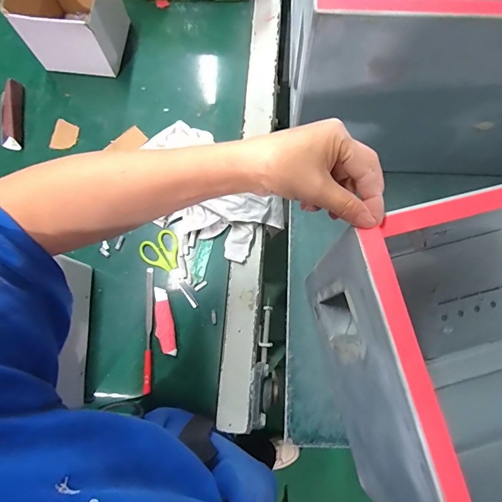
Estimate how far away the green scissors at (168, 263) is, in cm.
58.0
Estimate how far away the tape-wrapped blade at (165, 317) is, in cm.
55.6
